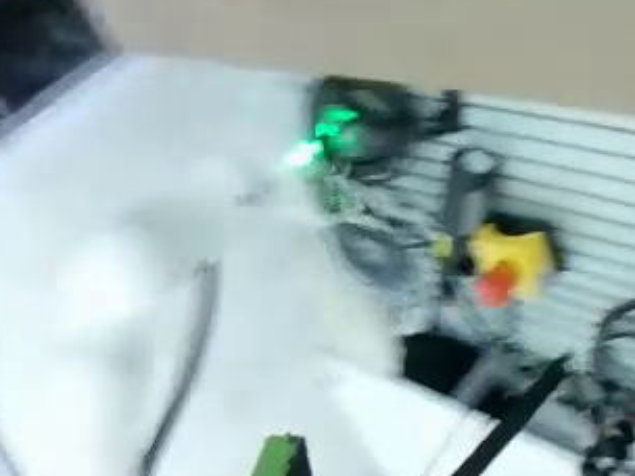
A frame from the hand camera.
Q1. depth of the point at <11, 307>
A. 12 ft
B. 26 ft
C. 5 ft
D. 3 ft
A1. C. 5 ft

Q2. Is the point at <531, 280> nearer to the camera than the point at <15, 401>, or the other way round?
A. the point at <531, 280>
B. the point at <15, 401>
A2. A. the point at <531, 280>

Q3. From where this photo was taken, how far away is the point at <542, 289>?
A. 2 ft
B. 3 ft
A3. B. 3 ft

